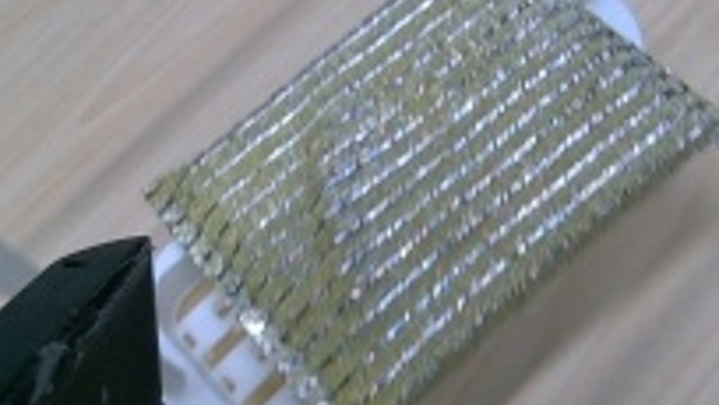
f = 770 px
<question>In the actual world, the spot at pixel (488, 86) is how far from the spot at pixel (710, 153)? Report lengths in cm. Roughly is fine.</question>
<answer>7 cm</answer>
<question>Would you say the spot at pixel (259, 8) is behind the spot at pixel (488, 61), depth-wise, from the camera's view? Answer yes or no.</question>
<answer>yes</answer>
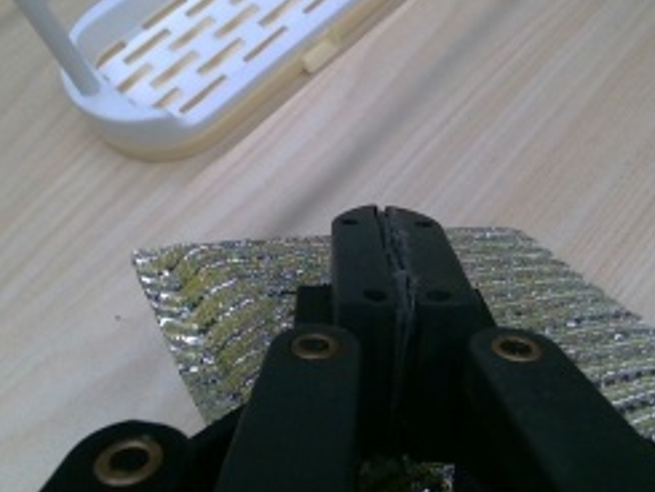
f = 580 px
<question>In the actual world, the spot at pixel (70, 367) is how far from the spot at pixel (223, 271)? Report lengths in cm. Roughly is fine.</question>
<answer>9 cm</answer>
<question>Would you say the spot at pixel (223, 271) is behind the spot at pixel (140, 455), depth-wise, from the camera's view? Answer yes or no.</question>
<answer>yes</answer>
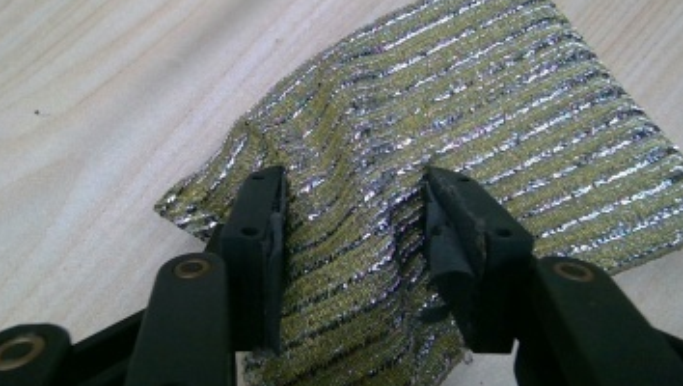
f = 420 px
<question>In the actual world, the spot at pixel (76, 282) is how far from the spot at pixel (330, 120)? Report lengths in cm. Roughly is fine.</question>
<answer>8 cm</answer>
